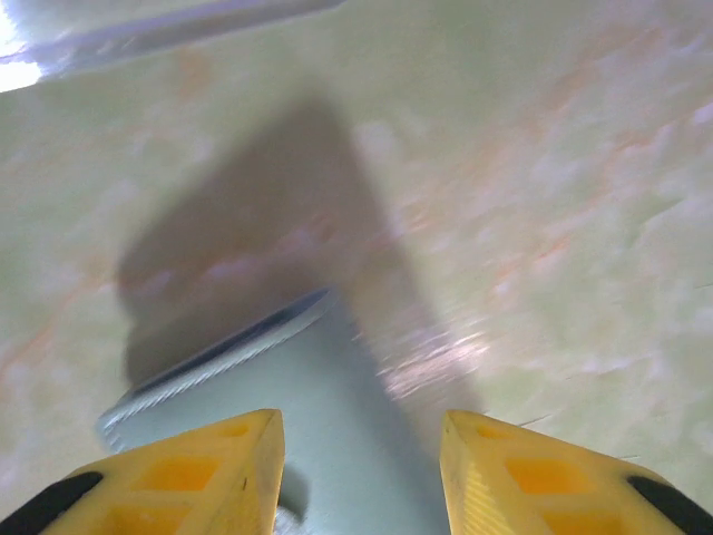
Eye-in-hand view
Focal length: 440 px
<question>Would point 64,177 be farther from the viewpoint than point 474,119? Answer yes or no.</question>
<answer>no</answer>
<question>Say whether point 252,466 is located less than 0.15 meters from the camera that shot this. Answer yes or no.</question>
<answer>yes</answer>
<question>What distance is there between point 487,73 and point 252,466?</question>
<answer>approximately 0.130 meters</answer>
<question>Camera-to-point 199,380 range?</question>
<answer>approximately 0.121 meters</answer>
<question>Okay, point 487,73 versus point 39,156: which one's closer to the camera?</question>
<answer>point 39,156</answer>
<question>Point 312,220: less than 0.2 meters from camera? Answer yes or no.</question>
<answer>yes</answer>
